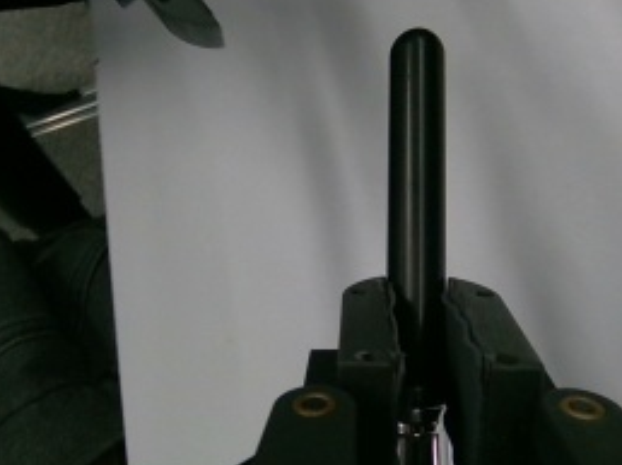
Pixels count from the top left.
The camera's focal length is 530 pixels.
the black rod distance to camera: 9 centimetres.
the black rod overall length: 6 centimetres.
